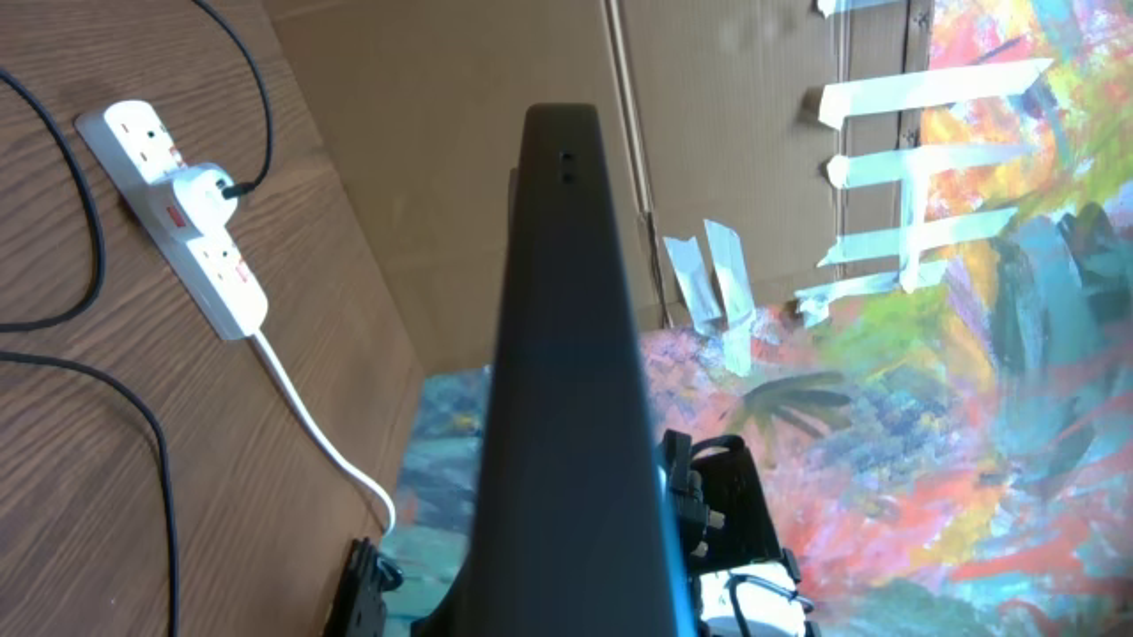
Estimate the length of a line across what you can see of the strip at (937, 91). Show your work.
Real size ≈ 32.5 cm
Opposite edges: (821, 108), (1038, 77)
Apparent size = √((1038 − 821)² + (108 − 77)²) = 219 px
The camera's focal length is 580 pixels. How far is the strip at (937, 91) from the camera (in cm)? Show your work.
Distance = focal length × real size ÷ apparent size = 580 × 32.5 ÷ 219 = 86.1 cm
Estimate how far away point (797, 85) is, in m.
0.82
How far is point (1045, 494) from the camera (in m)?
1.31
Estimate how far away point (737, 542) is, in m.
0.28
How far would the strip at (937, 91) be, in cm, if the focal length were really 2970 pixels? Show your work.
Distance = focal length × real size ÷ apparent size = 2970 × 32.5 ÷ 219 = 440.8 cm
